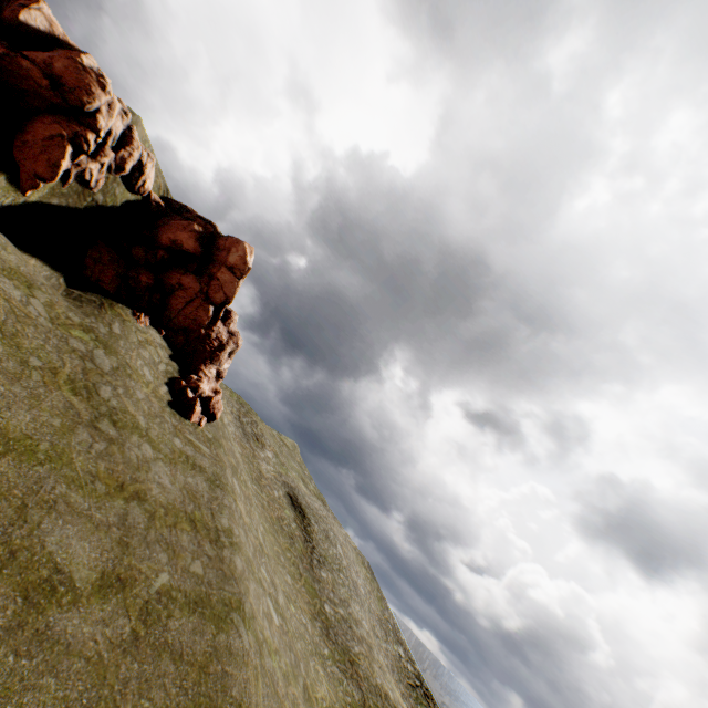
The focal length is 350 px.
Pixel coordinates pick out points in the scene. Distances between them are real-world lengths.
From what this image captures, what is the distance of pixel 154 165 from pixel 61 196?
6.63 meters

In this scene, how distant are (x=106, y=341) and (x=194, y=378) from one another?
5.64 meters

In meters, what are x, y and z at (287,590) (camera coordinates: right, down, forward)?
(-4.67, 16.49, 24.72)

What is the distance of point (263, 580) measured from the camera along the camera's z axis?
18.6 m

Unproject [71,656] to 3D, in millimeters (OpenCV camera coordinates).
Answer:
(-6587, 7051, 8250)

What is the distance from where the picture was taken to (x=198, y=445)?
1858cm

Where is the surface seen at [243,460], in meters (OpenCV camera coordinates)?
(-11.04, 10.71, 35.50)

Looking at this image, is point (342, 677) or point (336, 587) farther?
point (336, 587)

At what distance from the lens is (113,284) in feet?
61.3

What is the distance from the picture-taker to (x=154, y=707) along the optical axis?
901cm

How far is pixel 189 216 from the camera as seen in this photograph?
24.6 metres

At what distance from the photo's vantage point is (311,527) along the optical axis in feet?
126

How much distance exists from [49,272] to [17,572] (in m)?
12.8

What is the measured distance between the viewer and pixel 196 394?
20.8 metres

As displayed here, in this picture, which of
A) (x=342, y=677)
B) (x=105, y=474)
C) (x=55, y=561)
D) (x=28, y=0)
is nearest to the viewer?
(x=55, y=561)

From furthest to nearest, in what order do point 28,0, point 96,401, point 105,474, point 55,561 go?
1. point 28,0
2. point 96,401
3. point 105,474
4. point 55,561

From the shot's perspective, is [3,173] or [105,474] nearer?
[105,474]

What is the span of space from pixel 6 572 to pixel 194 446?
32.6 ft

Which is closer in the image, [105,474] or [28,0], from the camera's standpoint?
[105,474]

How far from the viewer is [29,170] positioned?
49.3 ft

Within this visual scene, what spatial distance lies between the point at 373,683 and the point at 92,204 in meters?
35.5

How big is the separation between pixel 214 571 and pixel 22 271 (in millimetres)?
13892

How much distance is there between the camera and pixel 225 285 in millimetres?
23234
